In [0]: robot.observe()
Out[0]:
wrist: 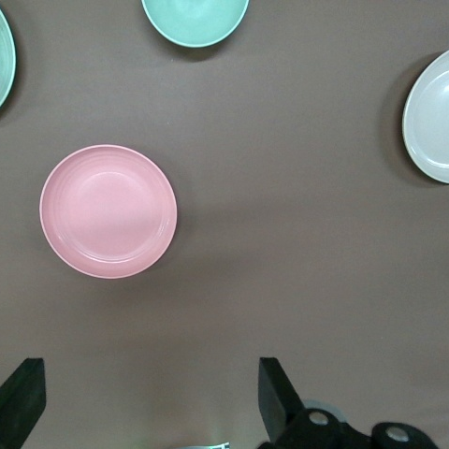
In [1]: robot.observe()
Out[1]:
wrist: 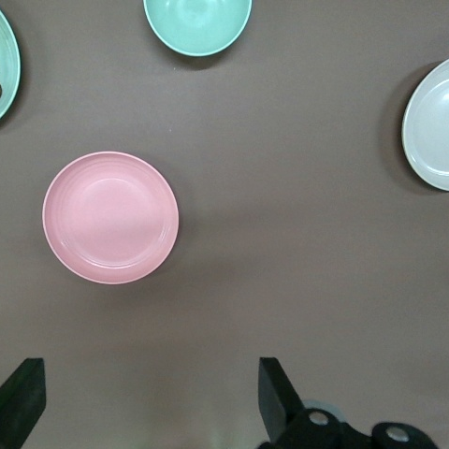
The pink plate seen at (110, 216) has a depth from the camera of 55.2 cm.
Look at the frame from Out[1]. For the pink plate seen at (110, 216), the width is 19.9 cm.
